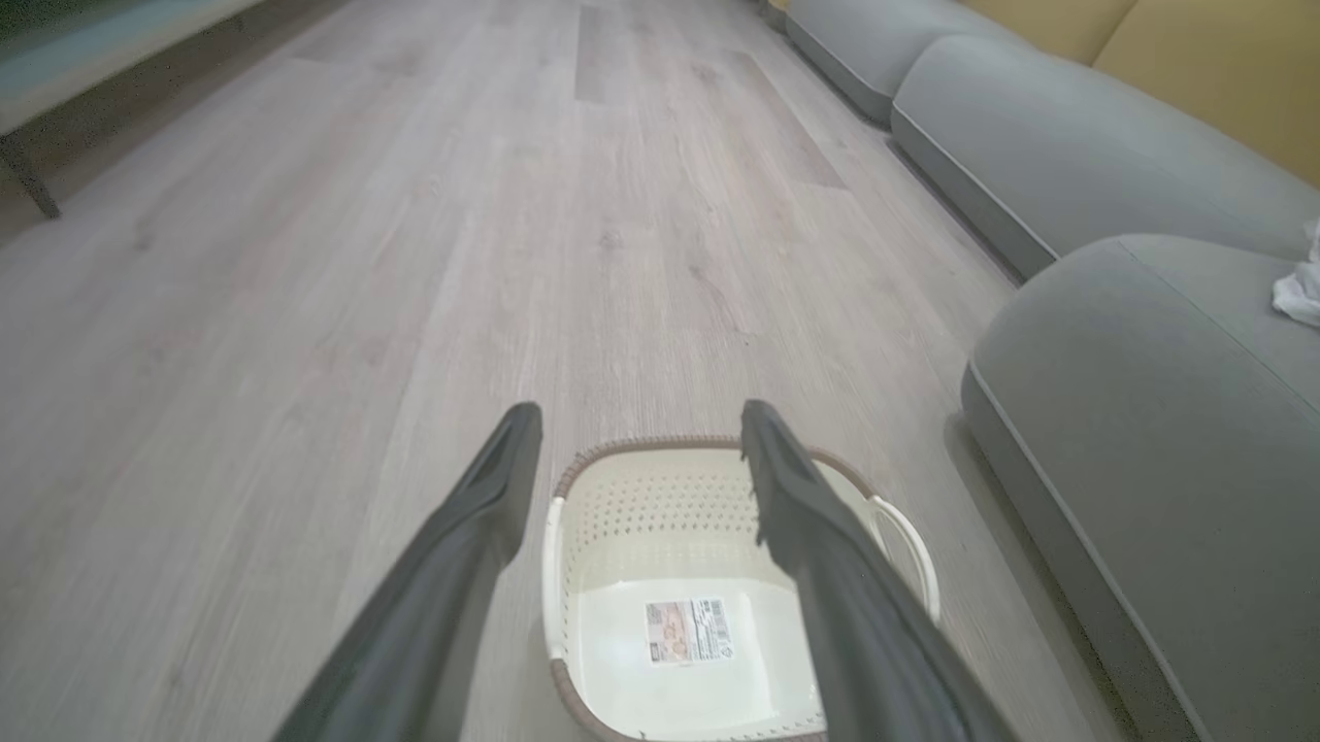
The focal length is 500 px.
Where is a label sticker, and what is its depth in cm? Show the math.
Location: (689, 637)
Edges: (647, 635), (728, 627)
Size in pixels = sqrt((728 - 647)**2 + (635 - 627)**2) = 81 px
True size ~ 8.1 cm
Distance = focal length * true size / size in pixels = 500 * 8.1 / 81 = 50.0 cm
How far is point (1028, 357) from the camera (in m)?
0.60
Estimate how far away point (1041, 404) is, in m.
0.57
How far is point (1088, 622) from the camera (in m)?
0.52
